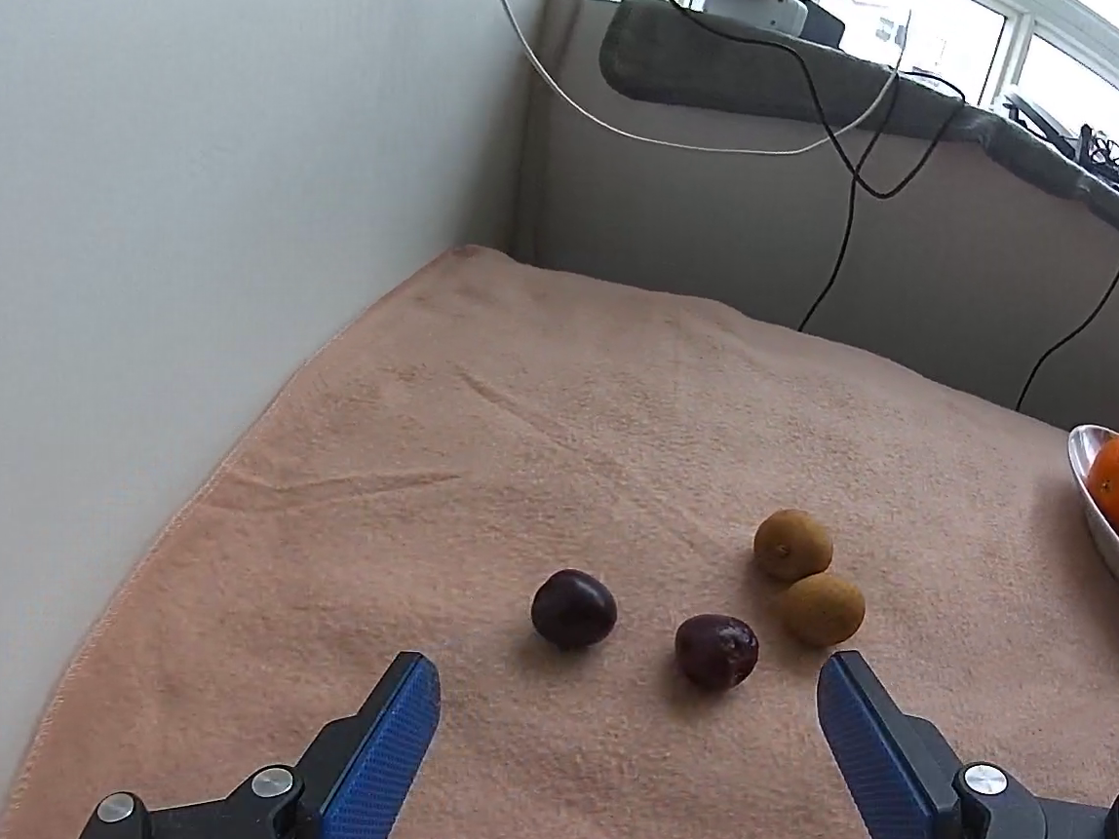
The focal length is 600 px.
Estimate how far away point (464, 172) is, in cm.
33.8
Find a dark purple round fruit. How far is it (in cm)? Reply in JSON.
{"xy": [714, 650], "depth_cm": 16.2}
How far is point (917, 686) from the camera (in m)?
0.18
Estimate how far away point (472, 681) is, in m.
0.16
